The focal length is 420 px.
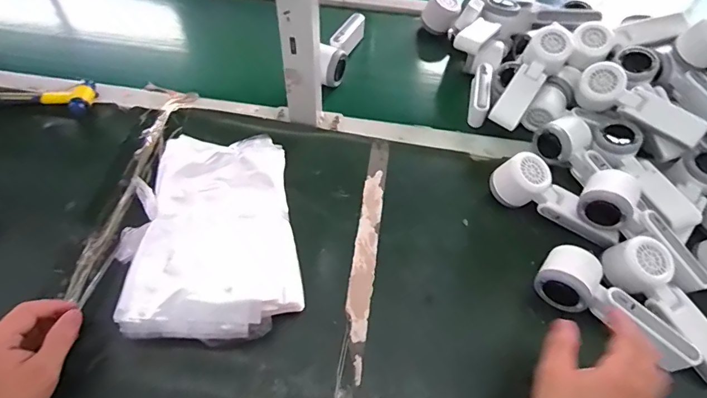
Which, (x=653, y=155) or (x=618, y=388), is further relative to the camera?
(x=653, y=155)

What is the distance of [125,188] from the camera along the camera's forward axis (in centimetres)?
55.3

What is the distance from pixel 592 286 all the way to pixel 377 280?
236 mm

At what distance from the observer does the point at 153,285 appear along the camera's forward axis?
433 millimetres

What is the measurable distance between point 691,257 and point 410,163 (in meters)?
0.35

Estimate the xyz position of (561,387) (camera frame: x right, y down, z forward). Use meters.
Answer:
(0.171, 0.155, 0.350)

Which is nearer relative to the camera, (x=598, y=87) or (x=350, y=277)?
(x=350, y=277)

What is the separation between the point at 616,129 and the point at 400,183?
0.30 m

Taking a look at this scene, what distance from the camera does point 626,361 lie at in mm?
342

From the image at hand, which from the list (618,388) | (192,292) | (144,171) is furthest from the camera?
(144,171)

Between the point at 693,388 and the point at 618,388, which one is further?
the point at 693,388

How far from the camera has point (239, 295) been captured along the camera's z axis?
428mm

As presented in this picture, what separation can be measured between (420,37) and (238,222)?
514mm

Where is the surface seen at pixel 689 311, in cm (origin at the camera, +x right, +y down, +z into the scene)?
(36.9, 12.3, 46.5)

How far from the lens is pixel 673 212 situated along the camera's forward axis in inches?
20.22

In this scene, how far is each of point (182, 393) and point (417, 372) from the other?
24.4 centimetres

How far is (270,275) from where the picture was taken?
0.45 meters

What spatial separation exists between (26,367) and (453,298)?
0.43 m

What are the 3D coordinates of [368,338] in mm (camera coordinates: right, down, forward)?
(17, 153, 466)

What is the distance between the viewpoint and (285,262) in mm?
469

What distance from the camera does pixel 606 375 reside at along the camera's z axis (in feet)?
1.11

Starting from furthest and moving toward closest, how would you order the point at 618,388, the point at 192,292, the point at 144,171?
the point at 144,171, the point at 192,292, the point at 618,388

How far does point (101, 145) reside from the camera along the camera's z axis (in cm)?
59.1
